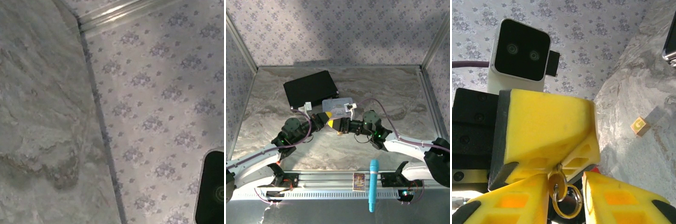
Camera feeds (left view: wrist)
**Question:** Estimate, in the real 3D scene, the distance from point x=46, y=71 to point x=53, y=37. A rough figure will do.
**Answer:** ~106 mm

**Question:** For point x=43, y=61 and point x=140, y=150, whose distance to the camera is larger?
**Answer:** Point x=140, y=150

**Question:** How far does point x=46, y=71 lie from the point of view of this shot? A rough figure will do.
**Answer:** ~599 mm

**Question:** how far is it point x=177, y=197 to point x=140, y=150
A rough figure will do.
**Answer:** ~142 mm

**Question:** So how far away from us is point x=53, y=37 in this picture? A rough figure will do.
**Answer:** ~676 mm

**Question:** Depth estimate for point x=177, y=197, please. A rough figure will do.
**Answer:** ~727 mm

